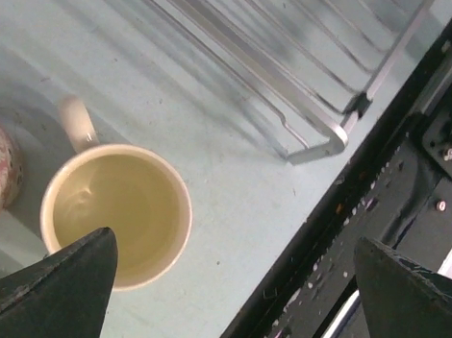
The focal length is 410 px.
Input: Would the centre of the photo get closer to the pale yellow mug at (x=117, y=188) if the pale yellow mug were nudged slightly rightward?
(1) yes
(2) no
Output: 1
Input: In a per-half count of items, which half's total, left or right, does the pale yellow mug not add to?
(1) right
(2) left
Output: 1
